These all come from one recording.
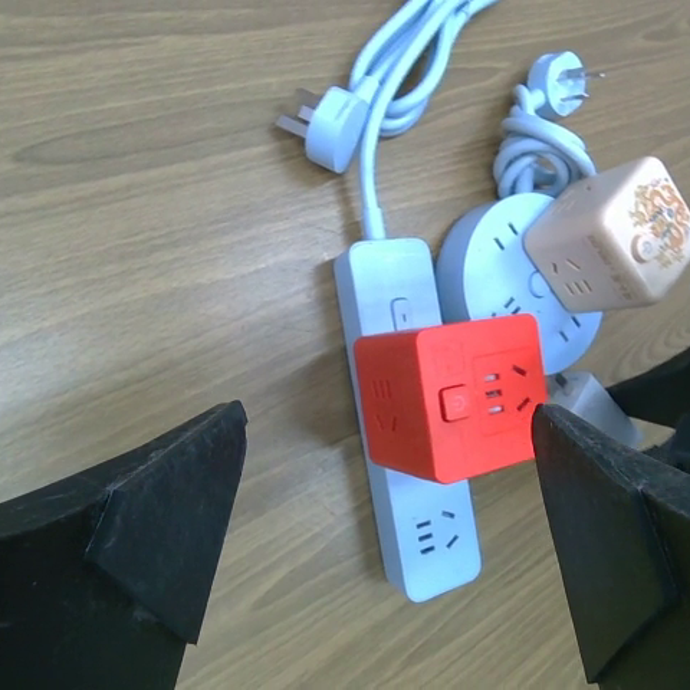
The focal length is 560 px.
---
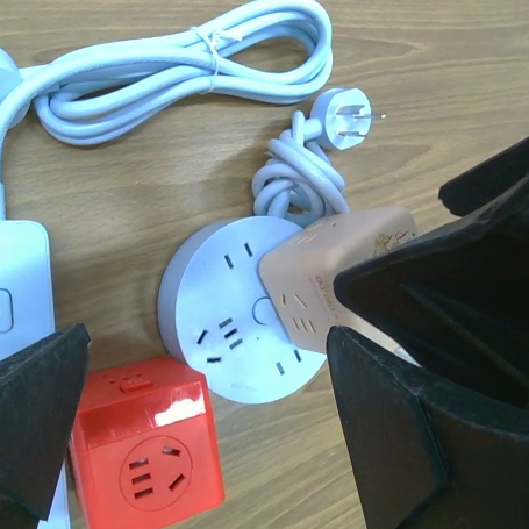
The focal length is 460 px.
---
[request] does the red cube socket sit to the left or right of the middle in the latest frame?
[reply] left
